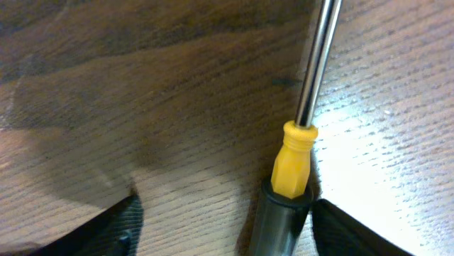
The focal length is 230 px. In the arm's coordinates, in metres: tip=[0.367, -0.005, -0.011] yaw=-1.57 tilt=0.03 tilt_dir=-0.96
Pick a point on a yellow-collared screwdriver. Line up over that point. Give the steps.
Yellow-collared screwdriver: at (286, 196)
Spot straight below the gripper: (226, 206)
Gap right in the picture ≈ 0.019 m
Gap up in the picture ≈ 0.018 m
Picture right, in the arm's axes = (cos(yaw), sin(yaw)) = (cos(-1.57), sin(-1.57)) = (0.001, -1.000)
Picture up, in the arm's axes = (-sin(yaw), cos(yaw)) = (1.000, 0.001)
Move = gap right × picture right + gap up × picture up = 0.019 × (0.001, -1.000) + 0.018 × (1.000, 0.001) = (0.018, -0.019) m
Target = tip + move = (0.367, -0.005) + (0.018, -0.019) = (0.385, -0.024) m
Length of the move = √(0.018² + (-0.019)²) = 0.026 m
Lined up already (within 0.02 m)? 0.026 ≥ 0.02, so no
